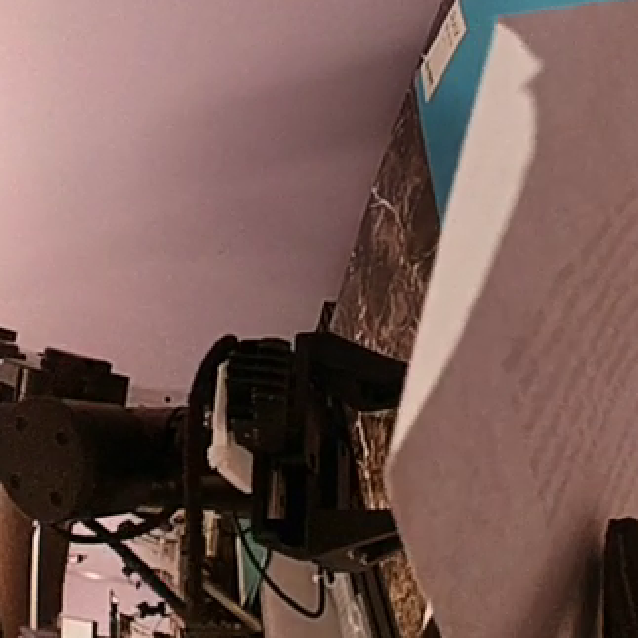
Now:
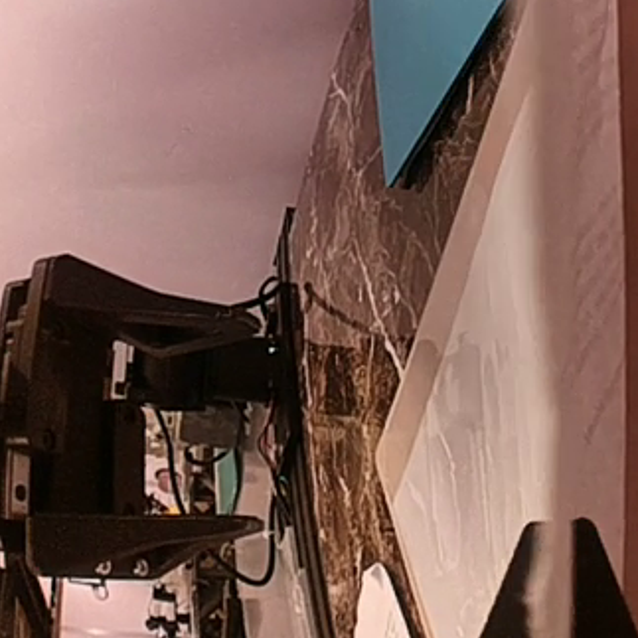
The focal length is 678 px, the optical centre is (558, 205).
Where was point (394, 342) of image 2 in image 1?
hidden
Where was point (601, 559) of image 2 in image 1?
on the gripper
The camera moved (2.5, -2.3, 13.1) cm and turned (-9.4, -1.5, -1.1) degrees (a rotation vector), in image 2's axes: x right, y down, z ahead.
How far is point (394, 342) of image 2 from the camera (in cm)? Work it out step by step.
Same point in image 1: hidden, so can't triangulate
Estimated depth ≈ 31.5 cm
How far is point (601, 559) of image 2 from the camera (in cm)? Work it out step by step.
Same point in image 1: it moves with the camera, so can't triangulate
Estimated depth ≈ 7.9 cm
